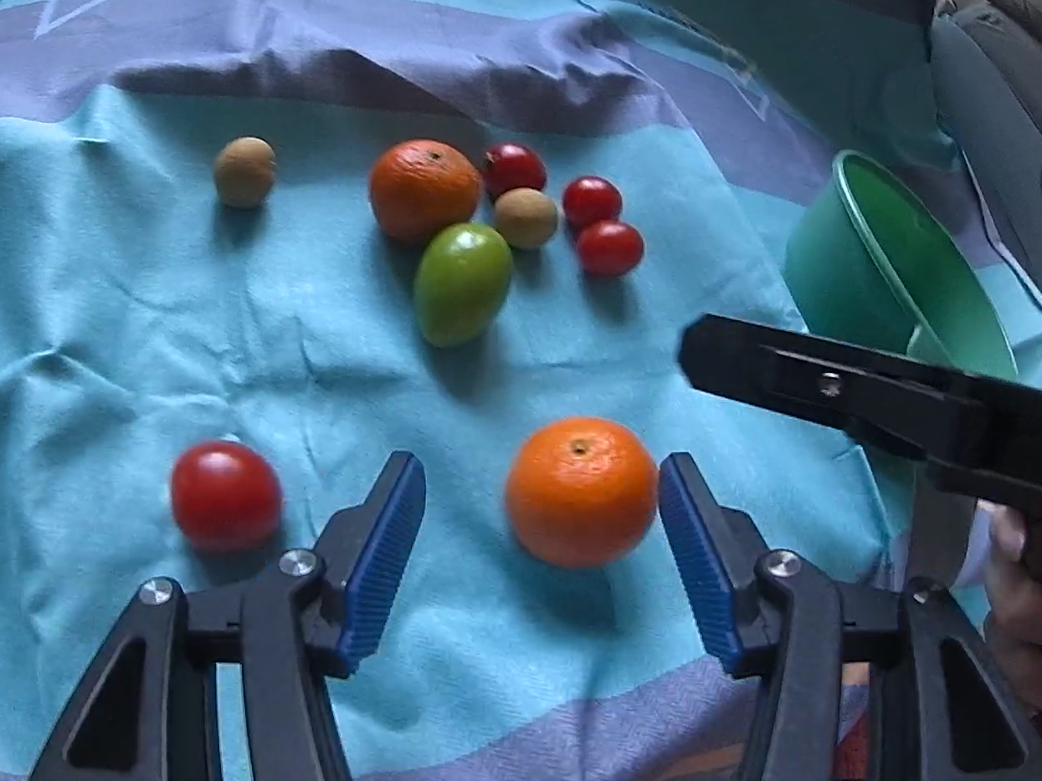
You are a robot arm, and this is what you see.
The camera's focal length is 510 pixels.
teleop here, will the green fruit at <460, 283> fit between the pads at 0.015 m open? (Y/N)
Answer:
N
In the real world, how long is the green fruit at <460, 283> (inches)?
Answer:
Best guess, 1.8 in.
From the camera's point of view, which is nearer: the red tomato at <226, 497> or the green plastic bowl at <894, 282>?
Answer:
That would be the red tomato.
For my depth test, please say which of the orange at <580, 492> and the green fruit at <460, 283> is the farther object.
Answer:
I'd go with the green fruit.
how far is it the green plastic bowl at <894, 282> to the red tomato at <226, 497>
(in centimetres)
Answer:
I get 26.8 cm.
